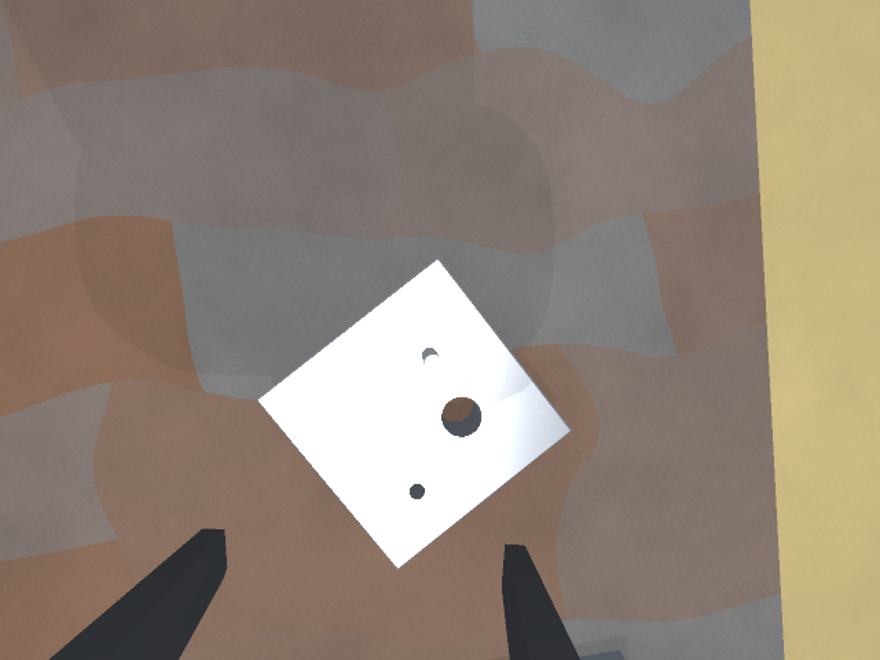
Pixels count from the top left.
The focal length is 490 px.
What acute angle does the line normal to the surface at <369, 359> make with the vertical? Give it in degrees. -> 0°
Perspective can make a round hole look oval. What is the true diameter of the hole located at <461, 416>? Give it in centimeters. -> 1.1 centimeters
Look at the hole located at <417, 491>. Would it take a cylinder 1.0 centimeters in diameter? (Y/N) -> N
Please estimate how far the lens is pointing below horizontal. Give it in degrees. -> 86°
